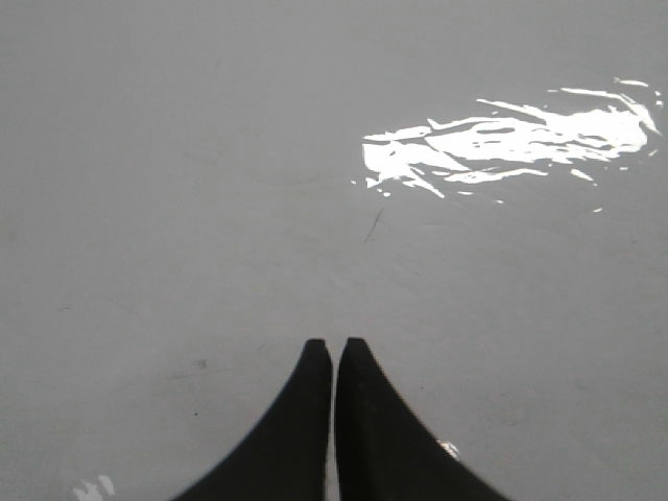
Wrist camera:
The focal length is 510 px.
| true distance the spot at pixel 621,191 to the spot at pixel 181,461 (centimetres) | 20.4 |
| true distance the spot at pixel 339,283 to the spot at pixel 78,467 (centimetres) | 11.9 |
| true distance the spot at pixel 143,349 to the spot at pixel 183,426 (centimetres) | 3.5 |
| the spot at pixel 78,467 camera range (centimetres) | 19.4 |
